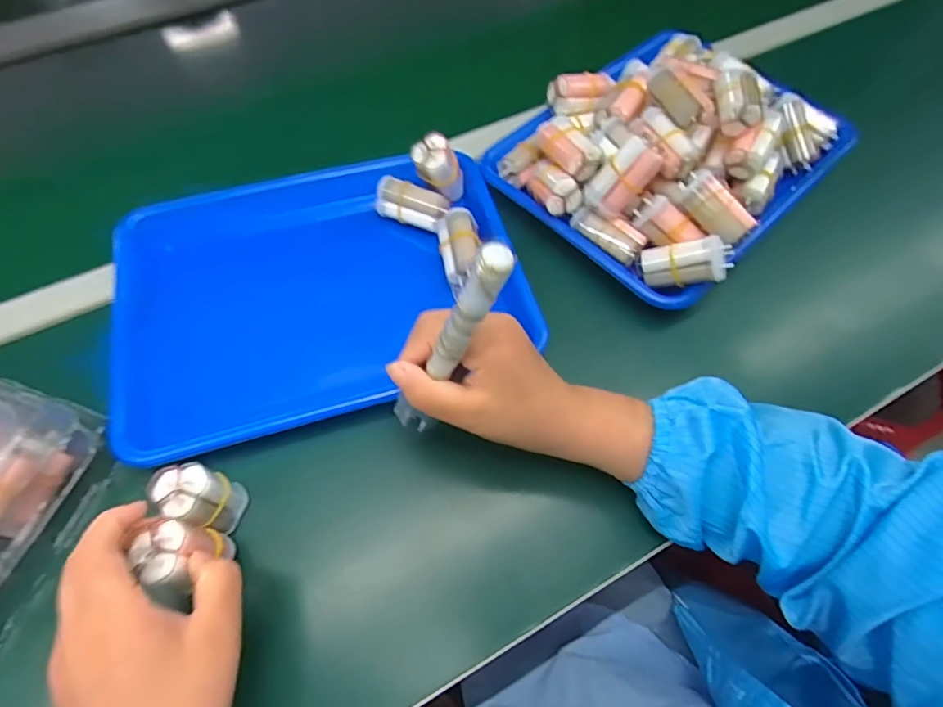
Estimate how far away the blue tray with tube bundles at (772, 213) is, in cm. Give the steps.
Edges: (645, 303), (836, 117)
Real size ≈ 25.9 cm
Apparent size = √((836 - 645)² + (303 - 117)²) = 267 px
Focal length ≈ 510 px
Distance from the camera = focal length · real size / apparent size = 510 · 25.9 / 267 = 49.5 cm
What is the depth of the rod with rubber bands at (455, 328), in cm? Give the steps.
Edges: (503, 243), (405, 425)
Real size ≈ 11.7 cm
Apparent size = √((503 - 405)² + (425 - 243)²) = 207 px
Distance from the camera = focal length · real size / apparent size = 510 · 11.7 / 207 = 28.8 cm
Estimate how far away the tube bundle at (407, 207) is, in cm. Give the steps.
Edges: (377, 185), (447, 212)
Real size ≈ 7.0 cm
Apparent size = √((447 - 377)² + (212 - 185)²) = 75 px
Distance from the camera = focal length · real size / apparent size = 510 · 7.0 / 75 = 47.6 cm
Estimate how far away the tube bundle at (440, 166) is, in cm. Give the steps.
Edges: (424, 136), (458, 200)
Real size ≈ 6.8 cm
Apparent size = √((458 - 424)² + (200 - 136)²) = 72 px
Distance from the camera = focal length · real size / apparent size = 510 · 6.8 / 72 = 48.2 cm
